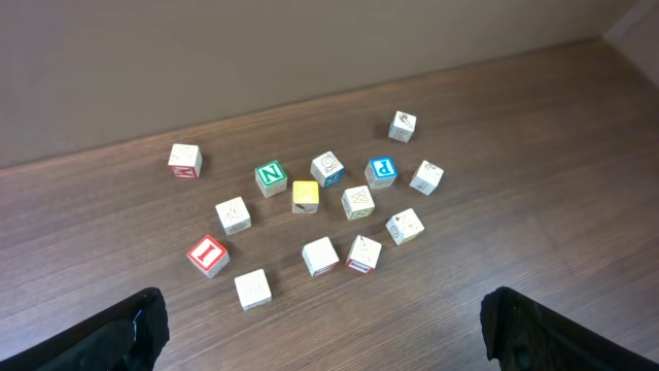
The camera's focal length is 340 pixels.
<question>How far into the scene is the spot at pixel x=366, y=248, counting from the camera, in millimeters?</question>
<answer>approx. 378 mm</answer>
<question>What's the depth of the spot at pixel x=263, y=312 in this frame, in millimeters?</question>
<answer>approx. 357 mm</answer>
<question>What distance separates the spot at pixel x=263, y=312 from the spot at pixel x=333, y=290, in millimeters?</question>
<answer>approx. 81 mm</answer>
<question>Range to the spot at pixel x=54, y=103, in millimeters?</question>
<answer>approx. 353 mm</answer>
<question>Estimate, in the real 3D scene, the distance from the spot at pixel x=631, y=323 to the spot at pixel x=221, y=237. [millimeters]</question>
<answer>approx. 517 mm</answer>
